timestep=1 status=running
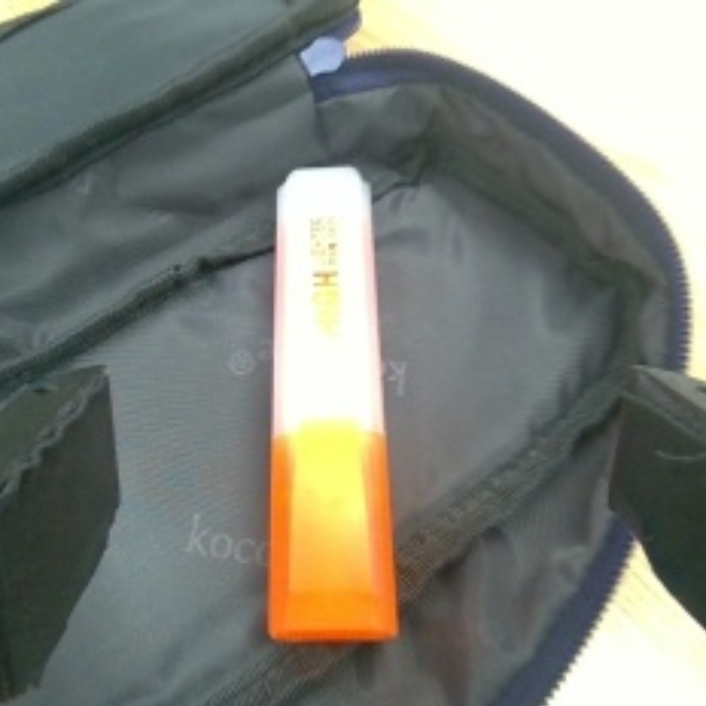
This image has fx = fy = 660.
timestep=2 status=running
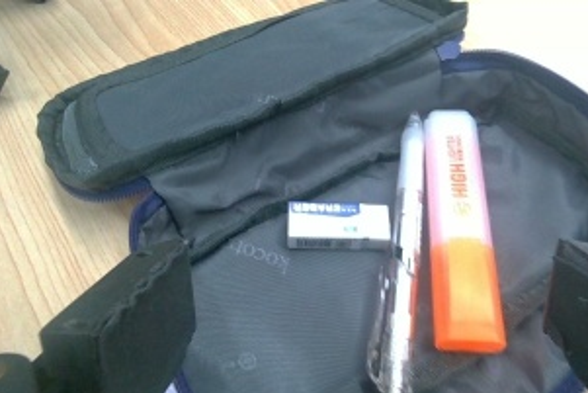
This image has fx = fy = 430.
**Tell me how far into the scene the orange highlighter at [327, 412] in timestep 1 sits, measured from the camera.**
14.1 centimetres

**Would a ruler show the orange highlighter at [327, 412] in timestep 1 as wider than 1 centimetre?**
yes

